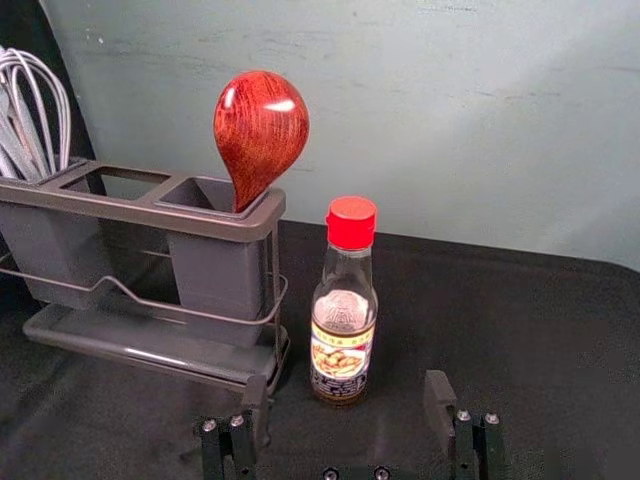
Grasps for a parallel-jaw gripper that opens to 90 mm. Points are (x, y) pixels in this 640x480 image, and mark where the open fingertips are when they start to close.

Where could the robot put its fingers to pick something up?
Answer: [[305, 250], [388, 259]]

